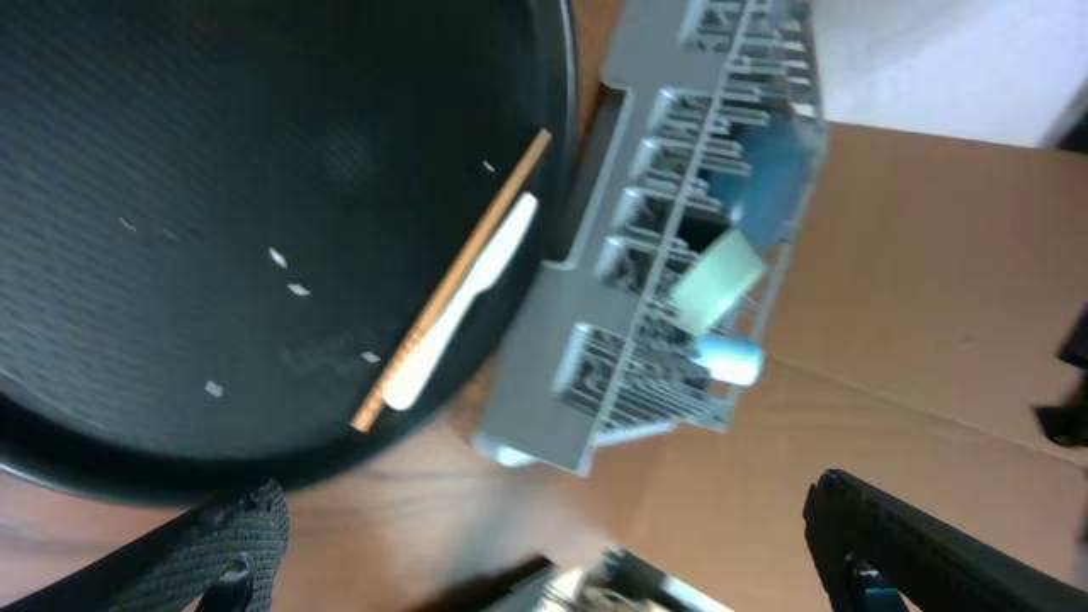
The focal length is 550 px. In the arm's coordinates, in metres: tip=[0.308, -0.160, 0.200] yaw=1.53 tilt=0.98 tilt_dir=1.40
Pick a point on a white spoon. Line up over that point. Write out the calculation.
White spoon: pixel (405, 385)
Where the gripper would land: (68, 225)
Offset right in the image ≈ 0.124 m
Offset up in the image ≈ -0.154 m
Image right, in the arm's axes = (cos(yaw), sin(yaw)) = (cos(1.53), sin(1.53)) = (0.041, 0.999)
Image up, in the arm's axes = (-sin(yaw), cos(yaw)) = (-0.999, 0.041)
Move = offset right * image right + offset up * image up = 0.124 * (0.041, 0.999) + (-0.154) * (-0.999, 0.041) = (0.159, 0.118) m
Goal = tip + move = (0.308, -0.160) + (0.159, 0.118) = (0.467, -0.042) m
Distance to move = sqrt(0.159^2 + 0.118^2) = 0.198 m
Lined up before the move (within 0.02 m)? 0.198 >= 0.02, so no
